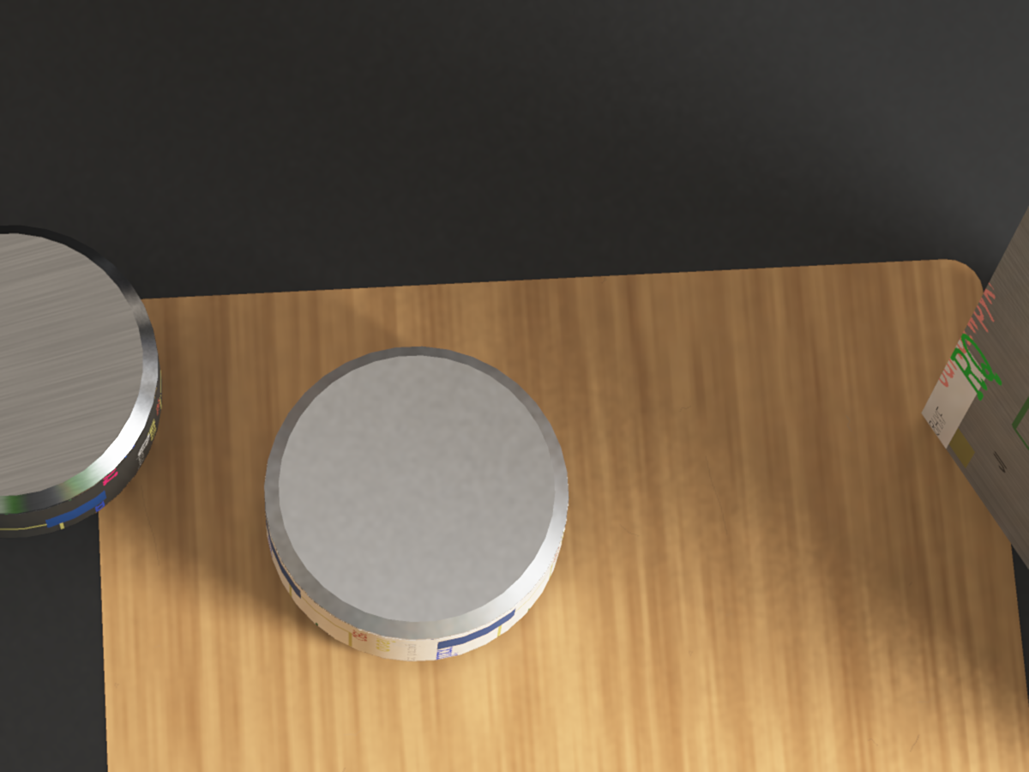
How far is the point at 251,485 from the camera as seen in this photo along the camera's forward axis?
1.08 m

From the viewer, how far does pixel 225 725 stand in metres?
1.05

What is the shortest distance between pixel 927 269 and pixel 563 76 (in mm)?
123

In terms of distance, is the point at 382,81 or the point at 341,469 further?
the point at 382,81

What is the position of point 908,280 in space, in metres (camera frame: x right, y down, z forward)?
(0.116, -0.031, 1.104)

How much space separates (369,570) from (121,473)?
7.8 centimetres

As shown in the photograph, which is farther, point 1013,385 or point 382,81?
point 382,81

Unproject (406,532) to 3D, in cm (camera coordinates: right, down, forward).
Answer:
(-3.0, 4.1, 103.8)

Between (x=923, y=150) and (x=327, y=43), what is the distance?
0.593 ft

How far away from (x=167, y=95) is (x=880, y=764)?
0.942ft

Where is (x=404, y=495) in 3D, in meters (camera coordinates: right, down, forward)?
(-0.031, 0.030, 1.041)

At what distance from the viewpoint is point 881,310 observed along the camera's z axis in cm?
110.1

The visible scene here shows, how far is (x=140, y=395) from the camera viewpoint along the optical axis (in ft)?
3.43

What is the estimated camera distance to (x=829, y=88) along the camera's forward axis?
1121mm

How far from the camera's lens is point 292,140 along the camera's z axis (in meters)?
1.11

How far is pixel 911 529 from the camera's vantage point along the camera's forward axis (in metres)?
1.08

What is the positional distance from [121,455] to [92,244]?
8.1cm

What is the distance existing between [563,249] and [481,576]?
0.12 meters

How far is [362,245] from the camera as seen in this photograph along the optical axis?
1.10m

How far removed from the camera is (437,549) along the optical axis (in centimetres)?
103.7
